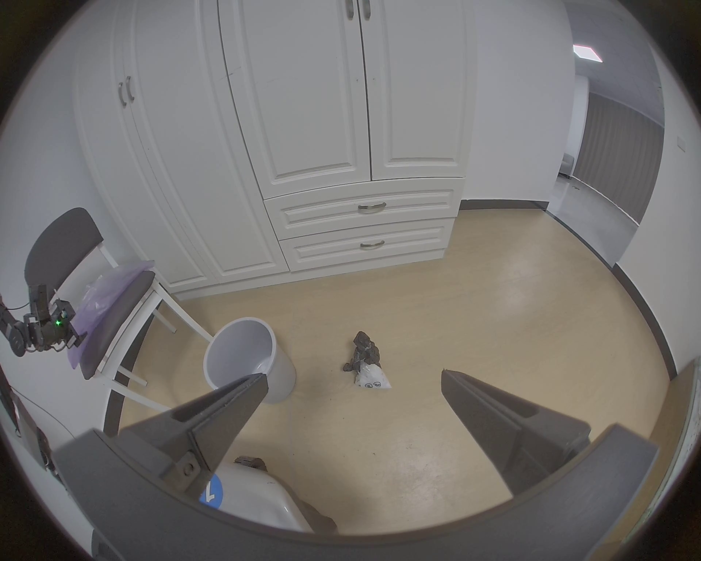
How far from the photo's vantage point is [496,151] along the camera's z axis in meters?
1.01

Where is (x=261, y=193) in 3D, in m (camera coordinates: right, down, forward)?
(-0.317, -0.316, 0.605)

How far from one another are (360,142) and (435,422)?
911 millimetres

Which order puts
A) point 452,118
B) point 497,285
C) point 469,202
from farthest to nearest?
point 469,202 → point 497,285 → point 452,118

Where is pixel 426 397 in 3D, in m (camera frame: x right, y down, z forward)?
(0.243, 0.373, 0.525)

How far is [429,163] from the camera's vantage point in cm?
60.1

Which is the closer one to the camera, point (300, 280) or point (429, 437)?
point (429, 437)

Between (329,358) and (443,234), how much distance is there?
2.447 ft

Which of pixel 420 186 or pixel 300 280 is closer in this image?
pixel 420 186

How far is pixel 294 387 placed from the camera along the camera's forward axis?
1.934 feet

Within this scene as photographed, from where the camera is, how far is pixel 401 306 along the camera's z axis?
785mm

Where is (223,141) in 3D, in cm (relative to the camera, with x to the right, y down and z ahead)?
(-40.9, -44.7, 45.0)

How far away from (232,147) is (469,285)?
111.5 cm

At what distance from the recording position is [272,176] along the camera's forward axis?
0.57 meters

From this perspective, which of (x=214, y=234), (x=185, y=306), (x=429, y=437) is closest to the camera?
(x=429, y=437)

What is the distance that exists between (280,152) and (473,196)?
1469mm

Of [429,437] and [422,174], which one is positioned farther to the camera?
[422,174]

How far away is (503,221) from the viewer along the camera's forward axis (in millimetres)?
1220

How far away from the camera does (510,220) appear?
122.7 centimetres

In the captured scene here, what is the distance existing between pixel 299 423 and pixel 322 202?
0.76 metres

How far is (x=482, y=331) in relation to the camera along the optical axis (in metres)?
0.66

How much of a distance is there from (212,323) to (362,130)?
1.04 metres

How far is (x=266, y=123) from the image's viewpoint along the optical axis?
44.6cm
